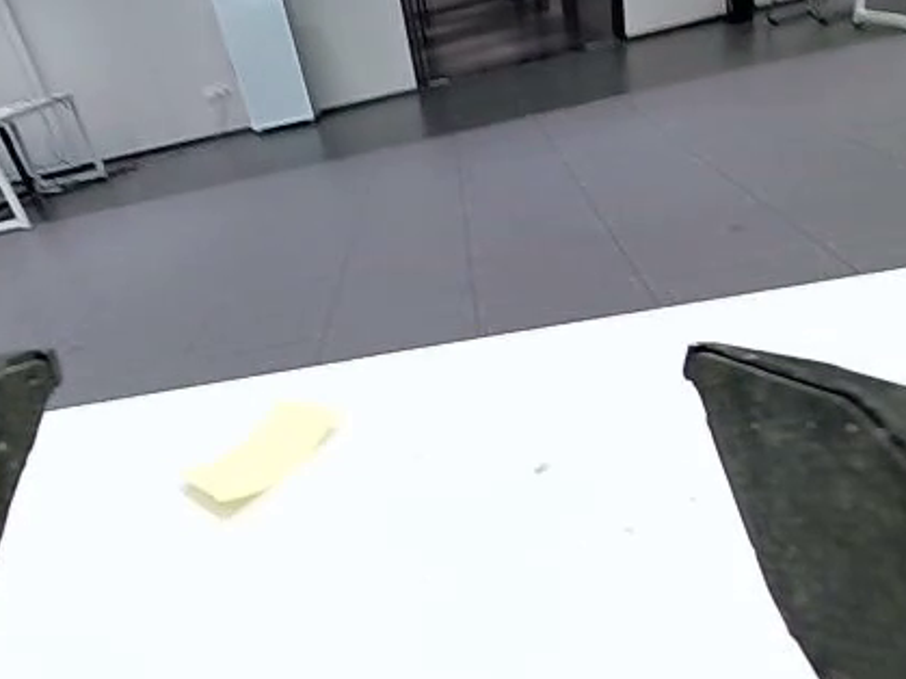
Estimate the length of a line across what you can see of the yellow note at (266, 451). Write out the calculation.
Real span ≈ 9.4 cm
Edges: (201, 501), (324, 409)
Apparent span = sqrt((324 - 201)^2 + (501 - 409)^2) = 154 px
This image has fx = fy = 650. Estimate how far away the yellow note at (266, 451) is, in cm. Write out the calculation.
Depth = focal length * real span / apparent span = 650 * 9.4 / 154 = 39.7 cm
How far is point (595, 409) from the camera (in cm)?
36.6
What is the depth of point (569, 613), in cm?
25.5
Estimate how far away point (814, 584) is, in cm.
7.3
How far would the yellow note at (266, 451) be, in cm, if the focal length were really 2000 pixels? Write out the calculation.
Depth = focal length * real span / apparent span = 2000 * 9.4 / 154 = 122.1 cm
